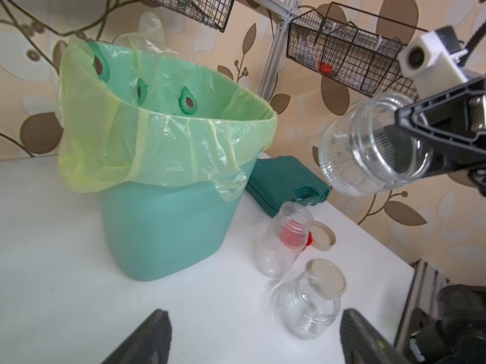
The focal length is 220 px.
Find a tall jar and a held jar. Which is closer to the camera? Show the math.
Tall jar: at (282, 245), depth ≈ 37.9 cm
Held jar: at (350, 153), depth ≈ 19.7 cm
Comparison: 19.7 < 37.9
Answer: held jar
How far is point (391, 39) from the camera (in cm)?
57.1
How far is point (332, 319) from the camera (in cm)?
32.7
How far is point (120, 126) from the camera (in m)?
0.184
